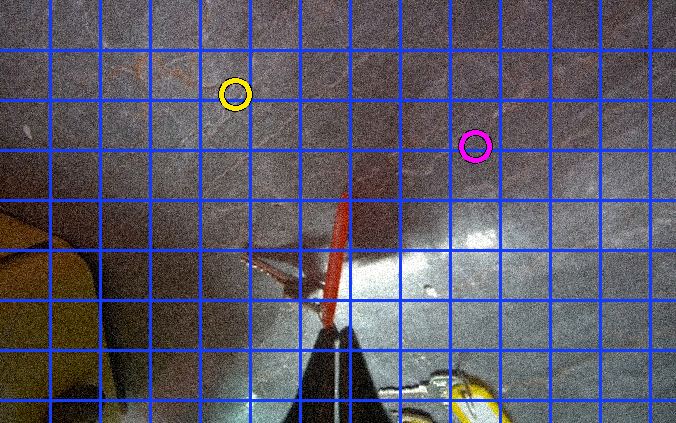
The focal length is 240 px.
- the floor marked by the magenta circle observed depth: 0.09 m
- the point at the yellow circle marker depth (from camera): 0.10 m
